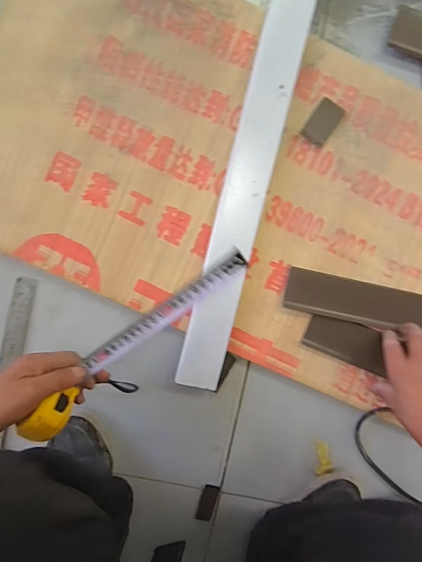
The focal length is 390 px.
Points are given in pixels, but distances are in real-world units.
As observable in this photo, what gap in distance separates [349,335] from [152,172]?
362 mm

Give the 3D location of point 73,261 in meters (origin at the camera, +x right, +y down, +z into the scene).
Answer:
(-0.190, -0.027, 0.534)

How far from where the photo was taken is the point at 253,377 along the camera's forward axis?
0.570 m

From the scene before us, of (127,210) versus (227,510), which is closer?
(127,210)

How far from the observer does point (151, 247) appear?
1.768ft

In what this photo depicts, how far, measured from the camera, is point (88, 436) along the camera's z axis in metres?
0.534

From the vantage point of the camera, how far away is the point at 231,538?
600 mm

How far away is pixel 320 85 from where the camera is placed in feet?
1.736

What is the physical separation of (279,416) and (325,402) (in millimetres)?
71

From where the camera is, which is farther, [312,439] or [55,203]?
[312,439]

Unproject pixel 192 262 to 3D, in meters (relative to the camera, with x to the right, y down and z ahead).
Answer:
(-0.027, -0.027, 0.542)

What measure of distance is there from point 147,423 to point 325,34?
0.608 m

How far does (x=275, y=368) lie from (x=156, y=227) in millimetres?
265

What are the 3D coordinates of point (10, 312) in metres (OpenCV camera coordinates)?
(-0.283, 0.044, 0.546)

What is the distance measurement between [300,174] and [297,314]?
0.647ft

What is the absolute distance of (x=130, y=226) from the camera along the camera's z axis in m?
0.537

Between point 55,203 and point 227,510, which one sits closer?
point 55,203

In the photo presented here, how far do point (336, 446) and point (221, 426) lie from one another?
17.7 centimetres

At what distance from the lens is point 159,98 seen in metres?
0.527

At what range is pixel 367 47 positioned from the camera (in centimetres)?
53.8

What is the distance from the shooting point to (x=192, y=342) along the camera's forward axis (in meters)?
0.542
